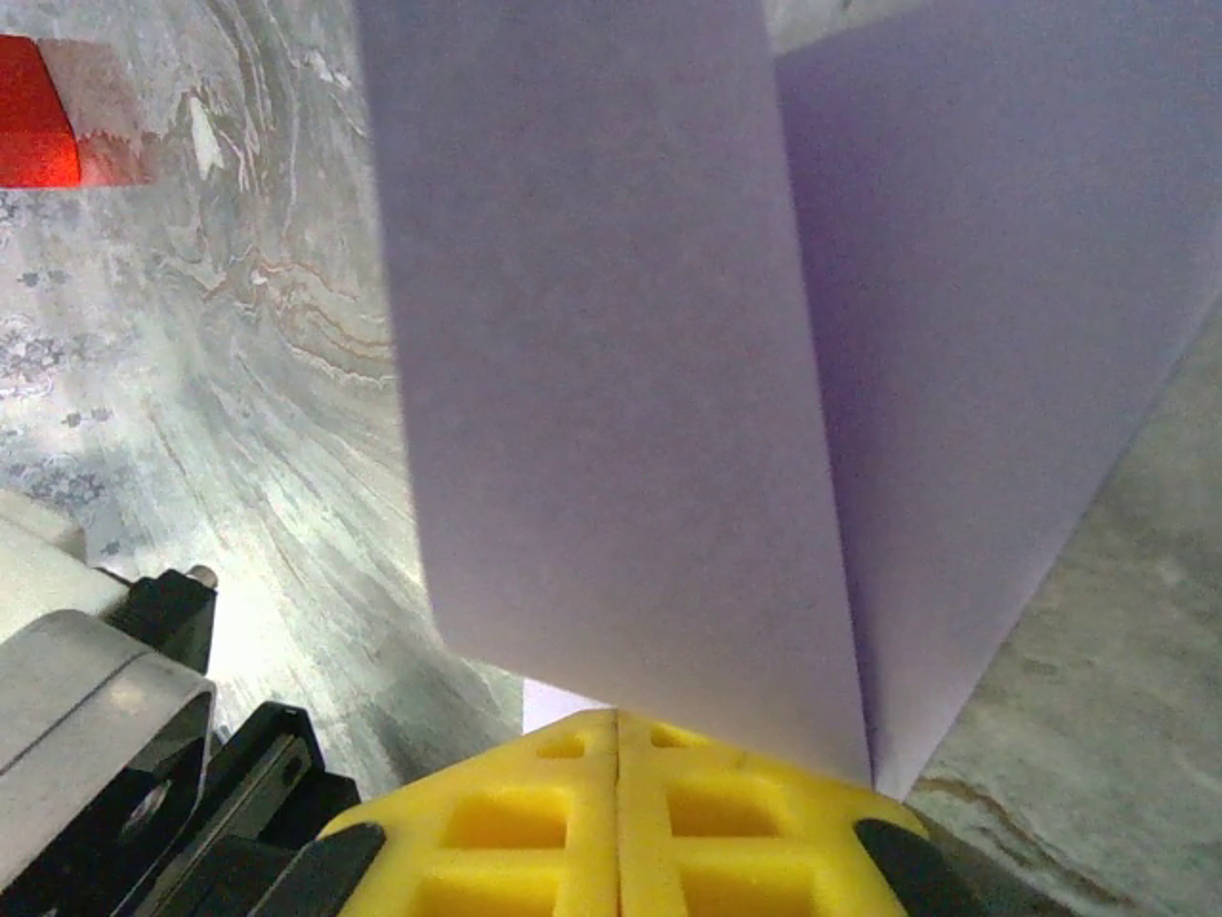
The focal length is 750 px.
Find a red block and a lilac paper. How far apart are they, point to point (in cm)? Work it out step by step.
Red block: at (35, 132), depth ≈ 30.4 cm
Lilac paper: at (1007, 161), depth ≈ 4.6 cm
Gap in the image plane ≈ 28.7 cm
Depth gap = 30.4 - 4.6 = 25.8 cm
Total distance = √(gap in the image plane² + depth gap²) = √(28.7² + 25.8²) = 38.6 cm
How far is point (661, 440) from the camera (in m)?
0.067
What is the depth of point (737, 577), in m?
0.066
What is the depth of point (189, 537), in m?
0.356
